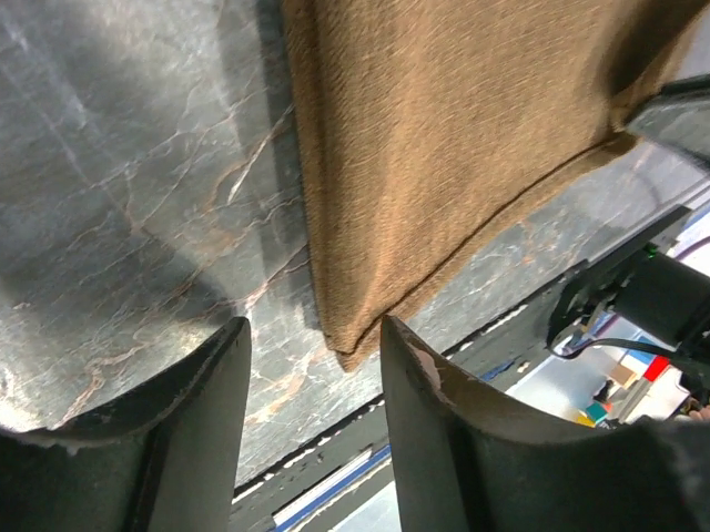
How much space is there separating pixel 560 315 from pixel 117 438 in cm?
37.0

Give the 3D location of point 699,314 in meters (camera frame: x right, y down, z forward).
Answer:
(0.257, 0.036, 0.376)

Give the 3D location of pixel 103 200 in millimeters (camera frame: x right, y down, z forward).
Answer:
(-55, -14, 101)

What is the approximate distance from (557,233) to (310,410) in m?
0.182

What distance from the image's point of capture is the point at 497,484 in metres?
0.051

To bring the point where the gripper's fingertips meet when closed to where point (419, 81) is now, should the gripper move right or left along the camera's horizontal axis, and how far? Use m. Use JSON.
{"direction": "right", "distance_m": 0.030}

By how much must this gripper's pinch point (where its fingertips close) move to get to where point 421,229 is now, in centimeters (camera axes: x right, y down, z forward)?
(3.6, -3.2, 2.5)

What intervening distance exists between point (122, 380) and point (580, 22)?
19.4 centimetres

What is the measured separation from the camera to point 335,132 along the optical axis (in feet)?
0.374

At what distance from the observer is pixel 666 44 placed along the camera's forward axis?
0.231 m

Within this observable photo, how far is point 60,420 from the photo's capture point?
0.125 m

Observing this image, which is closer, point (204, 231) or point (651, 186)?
point (204, 231)

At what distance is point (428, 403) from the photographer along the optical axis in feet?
0.271

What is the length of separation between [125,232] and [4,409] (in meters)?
0.055

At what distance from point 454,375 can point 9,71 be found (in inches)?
3.90

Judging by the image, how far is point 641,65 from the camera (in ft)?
0.749

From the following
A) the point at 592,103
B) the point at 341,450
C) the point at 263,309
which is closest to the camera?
the point at 263,309

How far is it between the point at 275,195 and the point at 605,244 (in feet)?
1.052

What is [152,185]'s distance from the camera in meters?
0.106

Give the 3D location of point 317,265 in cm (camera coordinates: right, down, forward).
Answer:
(-1.2, 0.0, 14.9)

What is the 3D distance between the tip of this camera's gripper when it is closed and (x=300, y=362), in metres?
0.045

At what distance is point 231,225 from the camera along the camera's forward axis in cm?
12.8

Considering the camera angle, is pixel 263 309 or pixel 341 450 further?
pixel 341 450

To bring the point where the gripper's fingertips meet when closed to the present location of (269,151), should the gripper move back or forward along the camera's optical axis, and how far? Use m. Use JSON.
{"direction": "back", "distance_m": 0.026}

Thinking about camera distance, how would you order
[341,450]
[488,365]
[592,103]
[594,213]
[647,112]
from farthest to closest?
1. [488,365]
2. [594,213]
3. [341,450]
4. [592,103]
5. [647,112]

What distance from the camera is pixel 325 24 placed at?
9.7cm

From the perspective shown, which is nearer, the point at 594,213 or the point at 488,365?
the point at 594,213
